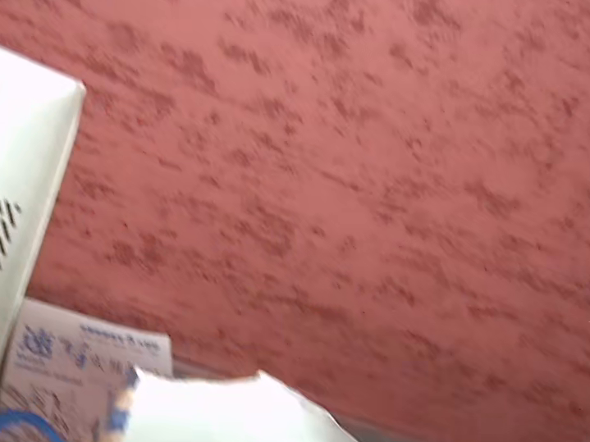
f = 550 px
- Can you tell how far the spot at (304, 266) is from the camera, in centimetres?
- Depth: 68.1 centimetres.
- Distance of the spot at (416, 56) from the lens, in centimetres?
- I'd estimate 57.2 centimetres.
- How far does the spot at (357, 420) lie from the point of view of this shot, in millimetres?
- Approximately 857 millimetres.
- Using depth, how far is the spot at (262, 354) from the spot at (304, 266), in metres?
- About 0.142 metres.
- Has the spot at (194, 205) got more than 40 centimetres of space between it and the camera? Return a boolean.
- True
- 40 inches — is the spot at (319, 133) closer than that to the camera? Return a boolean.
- True
